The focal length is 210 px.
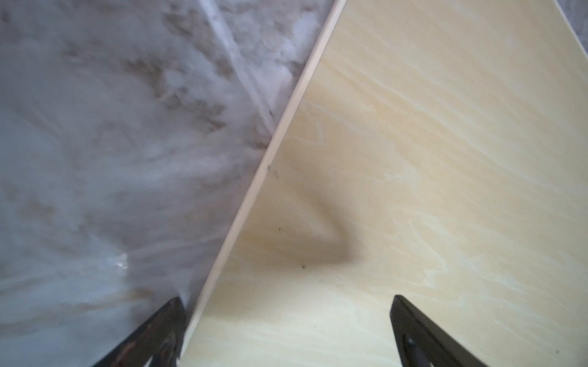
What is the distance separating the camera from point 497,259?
155 mm

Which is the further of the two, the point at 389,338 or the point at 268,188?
the point at 389,338

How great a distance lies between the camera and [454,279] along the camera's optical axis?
143mm

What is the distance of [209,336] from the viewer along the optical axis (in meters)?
0.102

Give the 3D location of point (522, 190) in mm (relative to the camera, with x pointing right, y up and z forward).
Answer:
(170, 0, 151)

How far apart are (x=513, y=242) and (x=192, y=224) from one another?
0.226m

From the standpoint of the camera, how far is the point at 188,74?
0.082 metres

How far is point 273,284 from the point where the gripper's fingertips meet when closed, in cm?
1.5

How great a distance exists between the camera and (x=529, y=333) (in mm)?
193

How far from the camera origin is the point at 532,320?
0.192 meters

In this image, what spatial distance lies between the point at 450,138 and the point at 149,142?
155mm

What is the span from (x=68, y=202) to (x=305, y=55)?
0.361ft

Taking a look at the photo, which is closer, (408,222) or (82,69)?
(82,69)

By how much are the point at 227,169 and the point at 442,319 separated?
0.579 ft

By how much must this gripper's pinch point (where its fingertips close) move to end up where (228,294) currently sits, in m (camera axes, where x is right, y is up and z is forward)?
(-0.030, 0.003, 0.005)

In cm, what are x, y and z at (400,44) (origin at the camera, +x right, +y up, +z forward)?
(5.5, 6.9, 10.4)

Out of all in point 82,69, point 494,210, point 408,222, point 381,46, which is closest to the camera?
point 82,69

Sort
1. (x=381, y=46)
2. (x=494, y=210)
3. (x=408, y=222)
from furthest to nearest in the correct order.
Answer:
(x=494, y=210), (x=408, y=222), (x=381, y=46)

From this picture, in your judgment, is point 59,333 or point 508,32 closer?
point 59,333

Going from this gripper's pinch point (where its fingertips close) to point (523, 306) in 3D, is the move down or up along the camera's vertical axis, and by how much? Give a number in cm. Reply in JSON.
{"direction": "down", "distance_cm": 4.5}

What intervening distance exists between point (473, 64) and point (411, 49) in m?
0.045

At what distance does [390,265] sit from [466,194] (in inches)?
2.62

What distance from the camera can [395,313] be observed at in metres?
0.089

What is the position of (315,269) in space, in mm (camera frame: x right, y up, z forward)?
(13, -40, 112)

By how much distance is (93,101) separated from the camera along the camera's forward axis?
7.4 centimetres

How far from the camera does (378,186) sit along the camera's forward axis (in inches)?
4.46

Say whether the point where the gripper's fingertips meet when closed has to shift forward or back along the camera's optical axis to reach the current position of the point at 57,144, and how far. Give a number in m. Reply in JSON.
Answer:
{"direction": "back", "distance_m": 0.023}
